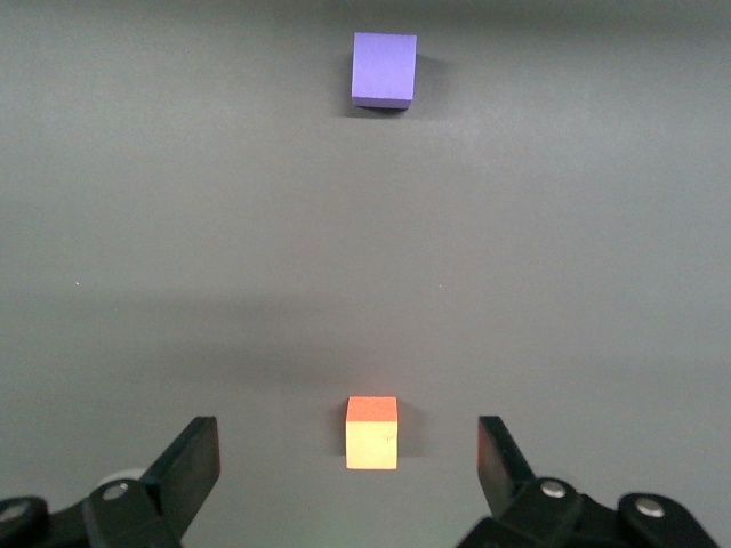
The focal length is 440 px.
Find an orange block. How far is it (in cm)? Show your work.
Position in the image: (371, 421)
Edges: (371, 396), (371, 468)
Size in the image = 468 - 396 = 72 px
Real size ≈ 8.4 cm
Distance from the camera = focal length * real size / size in the image = 440 * 8.4 / 72 = 51.3 cm
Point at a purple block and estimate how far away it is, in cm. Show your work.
Position in the image: (384, 57)
Edges: (353, 69), (415, 72)
Size in the image = sqrt((415 - 353)^2 + (72 - 69)^2) = 62 px
Real size ≈ 6.0 cm
Distance from the camera = focal length * real size / size in the image = 440 * 6.0 / 62 = 42.6 cm
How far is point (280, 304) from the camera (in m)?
0.542
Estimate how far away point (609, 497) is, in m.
0.588
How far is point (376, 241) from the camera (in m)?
0.522
